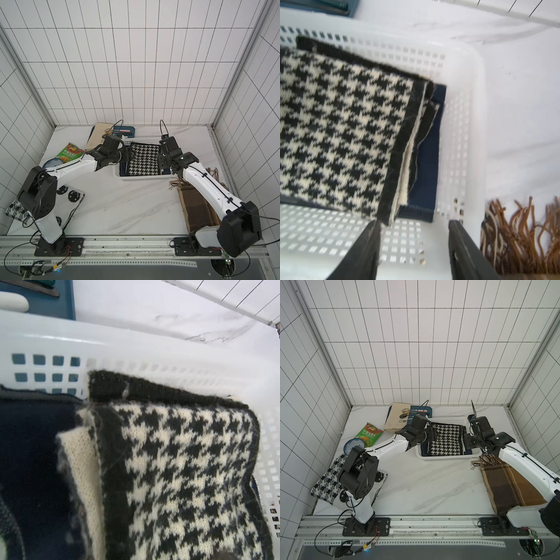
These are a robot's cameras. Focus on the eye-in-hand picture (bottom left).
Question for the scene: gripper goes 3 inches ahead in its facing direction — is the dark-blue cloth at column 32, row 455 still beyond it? No.
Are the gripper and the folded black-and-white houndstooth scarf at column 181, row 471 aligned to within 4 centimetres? Yes.
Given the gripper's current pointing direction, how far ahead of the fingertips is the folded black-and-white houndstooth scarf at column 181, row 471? Around 7.7 centimetres forward.
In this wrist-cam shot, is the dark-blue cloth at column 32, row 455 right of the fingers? No.
